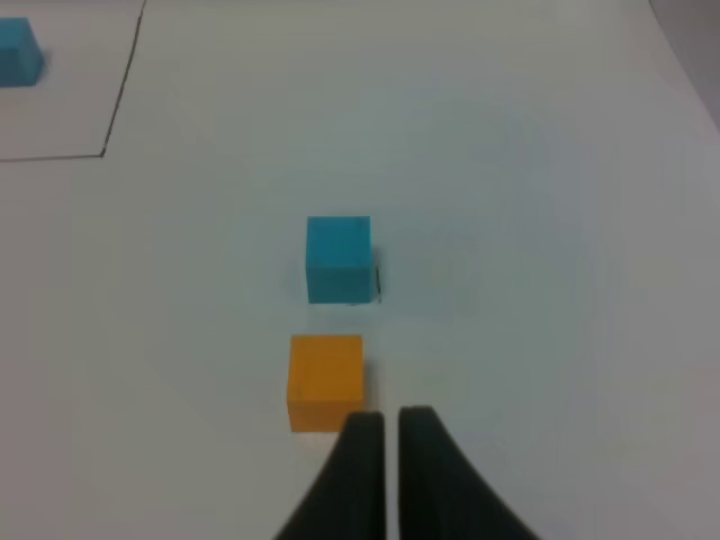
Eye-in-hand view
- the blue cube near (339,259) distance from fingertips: 30 centimetres
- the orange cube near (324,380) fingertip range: 25 centimetres
